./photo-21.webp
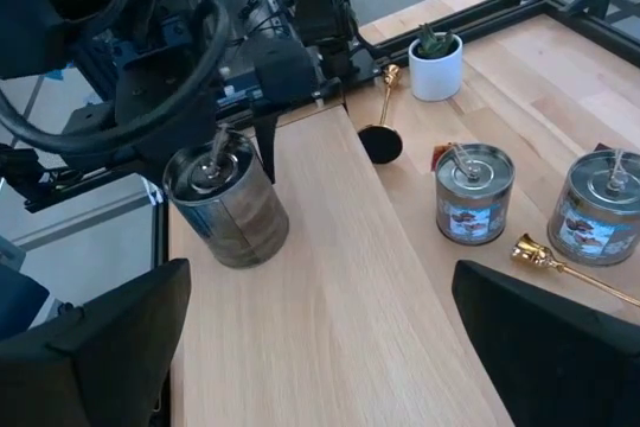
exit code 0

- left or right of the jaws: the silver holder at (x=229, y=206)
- Left
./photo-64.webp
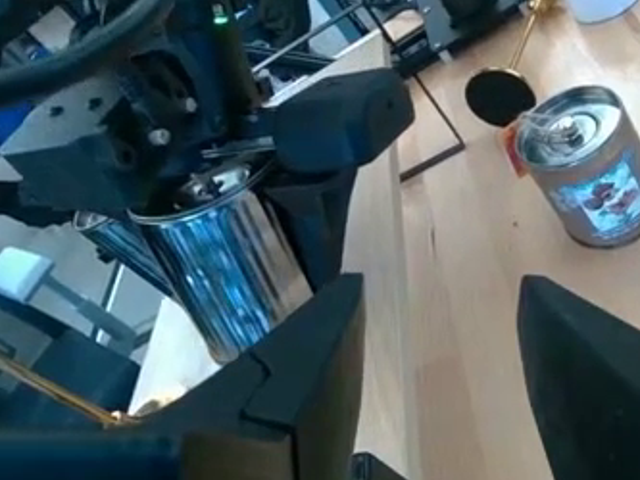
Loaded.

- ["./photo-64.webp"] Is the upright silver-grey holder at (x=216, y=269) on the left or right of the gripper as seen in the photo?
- Left
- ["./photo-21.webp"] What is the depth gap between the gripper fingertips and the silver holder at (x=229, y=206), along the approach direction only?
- 16.5 cm
